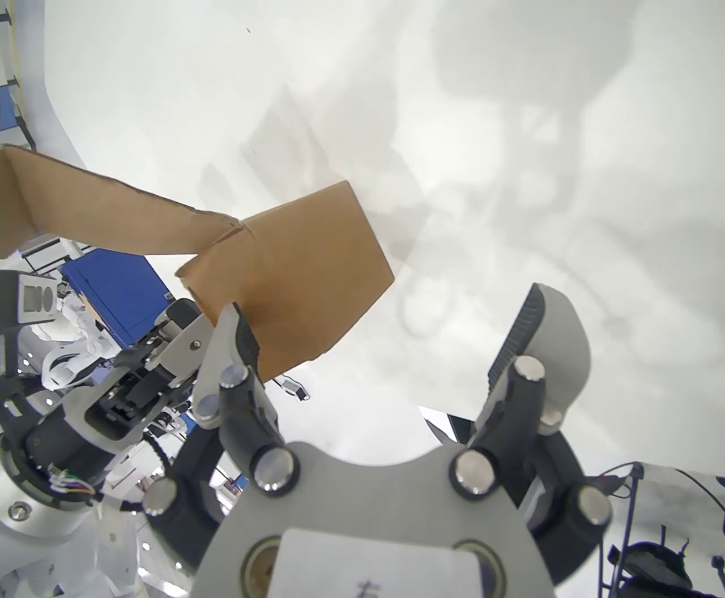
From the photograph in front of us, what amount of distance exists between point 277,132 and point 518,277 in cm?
18.4

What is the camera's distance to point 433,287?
185 millimetres

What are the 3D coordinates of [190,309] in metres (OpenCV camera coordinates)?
(-0.182, 0.022, 0.257)

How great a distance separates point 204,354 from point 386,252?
13.1cm

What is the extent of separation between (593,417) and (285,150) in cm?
27.4

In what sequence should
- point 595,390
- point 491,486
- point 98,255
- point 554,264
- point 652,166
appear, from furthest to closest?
point 98,255
point 595,390
point 554,264
point 652,166
point 491,486

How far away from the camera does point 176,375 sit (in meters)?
0.144

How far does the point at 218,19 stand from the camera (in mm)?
161

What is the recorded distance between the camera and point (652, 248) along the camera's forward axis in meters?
0.112

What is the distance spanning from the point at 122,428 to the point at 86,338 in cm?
225.7

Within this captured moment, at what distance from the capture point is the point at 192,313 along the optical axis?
256 mm

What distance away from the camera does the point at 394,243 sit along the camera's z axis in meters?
0.182

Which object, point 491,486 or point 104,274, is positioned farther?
point 104,274

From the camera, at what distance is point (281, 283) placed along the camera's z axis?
13.8cm

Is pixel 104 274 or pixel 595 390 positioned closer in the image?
pixel 595 390

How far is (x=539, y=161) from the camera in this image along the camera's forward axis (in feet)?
0.386

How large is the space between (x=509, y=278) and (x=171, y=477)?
165 millimetres

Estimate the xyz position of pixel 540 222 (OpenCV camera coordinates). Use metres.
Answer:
(0.079, -0.031, 0.131)

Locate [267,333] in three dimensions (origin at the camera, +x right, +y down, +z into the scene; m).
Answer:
(-0.054, 0.024, 0.135)

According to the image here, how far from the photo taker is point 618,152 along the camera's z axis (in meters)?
0.102

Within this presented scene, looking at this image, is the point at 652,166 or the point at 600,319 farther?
the point at 600,319

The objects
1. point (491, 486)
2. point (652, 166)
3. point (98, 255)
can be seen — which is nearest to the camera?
point (491, 486)

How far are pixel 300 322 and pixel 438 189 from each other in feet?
0.340
